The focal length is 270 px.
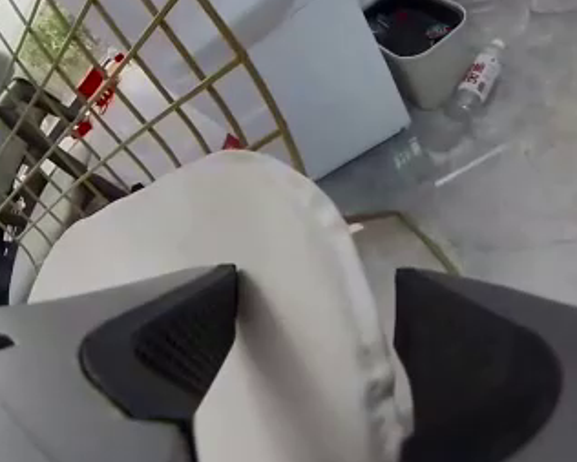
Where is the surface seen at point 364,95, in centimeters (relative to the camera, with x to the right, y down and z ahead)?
(13.8, -24.0, 44.4)

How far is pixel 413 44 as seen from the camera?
18.15 inches

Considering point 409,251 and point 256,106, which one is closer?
point 256,106

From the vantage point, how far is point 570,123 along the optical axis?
363mm

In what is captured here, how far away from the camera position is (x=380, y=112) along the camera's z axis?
0.49 m

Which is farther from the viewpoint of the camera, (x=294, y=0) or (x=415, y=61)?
(x=415, y=61)

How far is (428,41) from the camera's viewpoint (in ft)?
1.45

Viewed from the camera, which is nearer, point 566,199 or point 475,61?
point 566,199

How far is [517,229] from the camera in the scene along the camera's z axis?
42.2cm

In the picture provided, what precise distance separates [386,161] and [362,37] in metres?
0.30

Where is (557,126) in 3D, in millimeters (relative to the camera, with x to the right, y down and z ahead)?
(542, -164, 380)

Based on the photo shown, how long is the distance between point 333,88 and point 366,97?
78 millimetres

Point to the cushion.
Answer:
(249, 227)

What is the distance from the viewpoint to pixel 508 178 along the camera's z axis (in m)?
0.44

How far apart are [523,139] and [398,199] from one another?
11.45 inches

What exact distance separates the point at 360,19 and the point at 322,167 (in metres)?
0.33

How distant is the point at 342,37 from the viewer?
1.086 feet

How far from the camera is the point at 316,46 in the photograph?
13.24 inches
